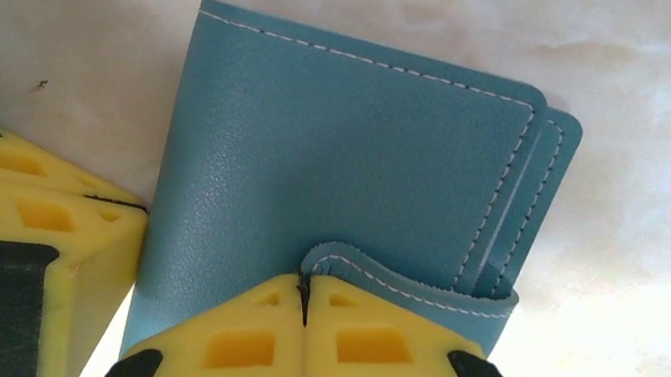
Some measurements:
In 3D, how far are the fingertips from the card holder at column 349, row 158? 0.031 m.
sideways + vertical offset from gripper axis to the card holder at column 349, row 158 Right 0.009 m; up 0.028 m.
